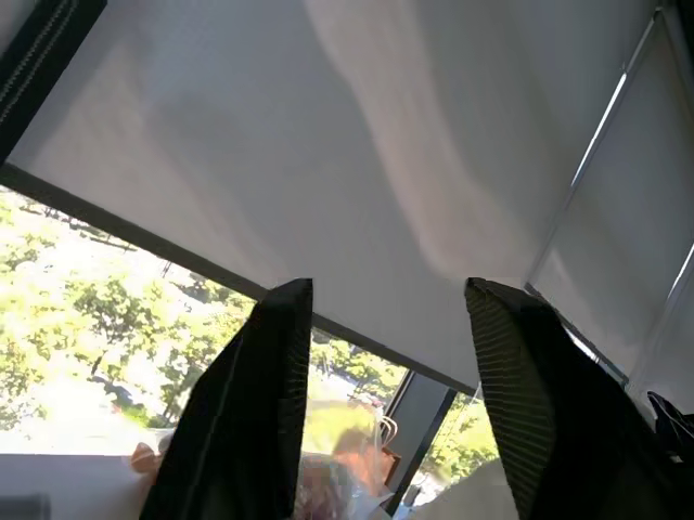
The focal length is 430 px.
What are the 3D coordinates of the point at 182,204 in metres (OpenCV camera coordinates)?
(-0.251, -0.089, 0.652)

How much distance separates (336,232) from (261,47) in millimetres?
344

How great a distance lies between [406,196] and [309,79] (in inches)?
12.21

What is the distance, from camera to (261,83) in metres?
0.672

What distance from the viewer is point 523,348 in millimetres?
72

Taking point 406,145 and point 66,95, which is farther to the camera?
point 406,145

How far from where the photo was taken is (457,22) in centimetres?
85.6

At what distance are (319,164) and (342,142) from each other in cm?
6.2

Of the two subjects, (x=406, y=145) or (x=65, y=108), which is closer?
(x=65, y=108)

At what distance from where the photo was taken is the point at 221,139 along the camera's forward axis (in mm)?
659

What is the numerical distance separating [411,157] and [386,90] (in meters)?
0.144

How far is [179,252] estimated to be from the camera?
666 mm

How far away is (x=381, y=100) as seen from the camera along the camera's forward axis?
2.660 feet

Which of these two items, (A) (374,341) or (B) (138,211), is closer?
(B) (138,211)

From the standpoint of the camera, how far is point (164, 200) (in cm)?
63.5

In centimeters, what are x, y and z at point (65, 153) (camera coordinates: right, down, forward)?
(-36.4, -14.1, 54.5)

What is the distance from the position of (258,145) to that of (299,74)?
0.458 feet

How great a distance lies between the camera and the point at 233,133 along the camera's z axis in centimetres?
66.7

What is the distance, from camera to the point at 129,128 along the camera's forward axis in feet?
1.912

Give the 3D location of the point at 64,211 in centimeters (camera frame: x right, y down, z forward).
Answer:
(-37.9, -6.8, 56.7)

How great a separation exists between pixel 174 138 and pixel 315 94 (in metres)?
0.251
